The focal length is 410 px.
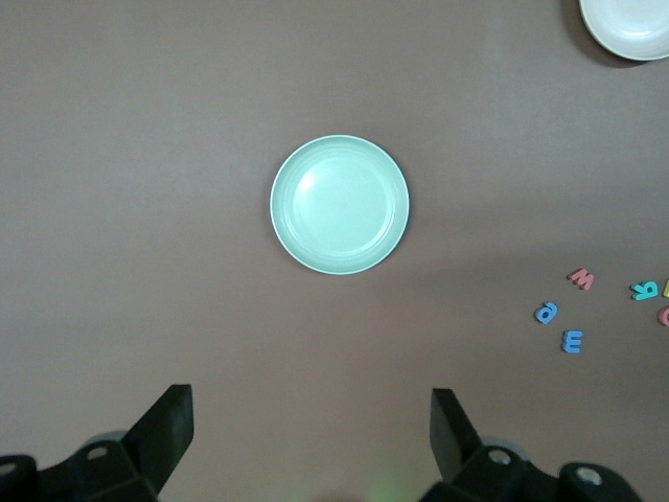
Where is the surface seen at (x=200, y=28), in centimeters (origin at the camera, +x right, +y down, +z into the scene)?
(-19.2, -31.6, 56.1)

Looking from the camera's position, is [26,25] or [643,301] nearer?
[26,25]

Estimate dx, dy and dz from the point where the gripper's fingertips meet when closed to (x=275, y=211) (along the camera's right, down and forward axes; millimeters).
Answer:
(-80, -125, 421)

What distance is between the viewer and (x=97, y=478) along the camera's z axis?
0.315 ft

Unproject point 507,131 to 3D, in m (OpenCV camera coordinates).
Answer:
(0.248, -0.181, 0.589)

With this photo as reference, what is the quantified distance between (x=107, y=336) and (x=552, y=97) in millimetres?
769

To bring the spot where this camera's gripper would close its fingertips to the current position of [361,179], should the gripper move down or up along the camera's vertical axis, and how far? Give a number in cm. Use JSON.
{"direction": "up", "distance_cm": 17.3}

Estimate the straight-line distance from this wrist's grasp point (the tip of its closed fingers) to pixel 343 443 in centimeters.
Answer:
57.5

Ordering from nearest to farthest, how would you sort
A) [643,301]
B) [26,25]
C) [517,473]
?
[517,473] → [26,25] → [643,301]

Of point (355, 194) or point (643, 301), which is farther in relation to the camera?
point (643, 301)

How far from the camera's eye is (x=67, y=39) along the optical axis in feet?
1.844

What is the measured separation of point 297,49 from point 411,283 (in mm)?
380

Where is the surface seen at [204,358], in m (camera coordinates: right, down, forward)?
(-0.215, 0.165, 0.650)

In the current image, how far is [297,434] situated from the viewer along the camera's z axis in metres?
0.676

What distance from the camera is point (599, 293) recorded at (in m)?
0.635

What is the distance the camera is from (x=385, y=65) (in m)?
0.571

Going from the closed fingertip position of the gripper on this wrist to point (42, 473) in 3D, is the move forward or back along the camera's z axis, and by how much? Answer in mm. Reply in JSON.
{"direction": "back", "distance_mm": 61}

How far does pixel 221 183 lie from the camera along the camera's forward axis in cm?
59.9

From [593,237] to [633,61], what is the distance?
10.07 inches

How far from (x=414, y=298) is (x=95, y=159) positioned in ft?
1.712

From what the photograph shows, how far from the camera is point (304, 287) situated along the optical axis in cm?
62.9

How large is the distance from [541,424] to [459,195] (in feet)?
1.355

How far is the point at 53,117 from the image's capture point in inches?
22.86

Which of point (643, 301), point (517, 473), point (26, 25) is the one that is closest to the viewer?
point (517, 473)

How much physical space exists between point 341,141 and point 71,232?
0.431 meters

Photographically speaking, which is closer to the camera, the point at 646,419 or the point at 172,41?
the point at 172,41

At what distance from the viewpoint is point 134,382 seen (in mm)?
657
